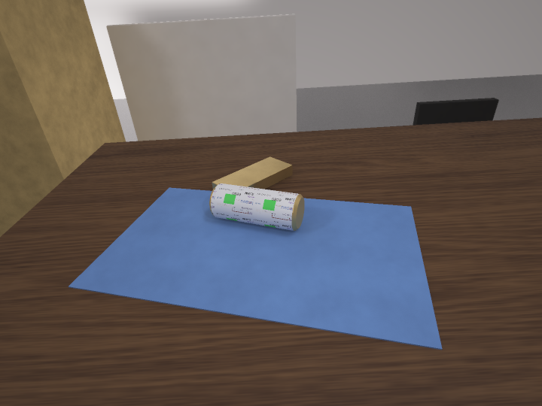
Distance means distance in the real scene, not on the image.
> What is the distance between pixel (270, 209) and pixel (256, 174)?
0.15 m.
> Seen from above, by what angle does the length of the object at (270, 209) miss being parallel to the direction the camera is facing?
68 deg.
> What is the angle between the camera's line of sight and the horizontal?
32 deg.
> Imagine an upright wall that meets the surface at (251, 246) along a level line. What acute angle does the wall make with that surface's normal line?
0 deg.
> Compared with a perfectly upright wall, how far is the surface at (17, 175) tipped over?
0 deg.
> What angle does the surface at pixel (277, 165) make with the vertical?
90 deg.
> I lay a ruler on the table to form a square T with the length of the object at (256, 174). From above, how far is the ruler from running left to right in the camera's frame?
48 deg.
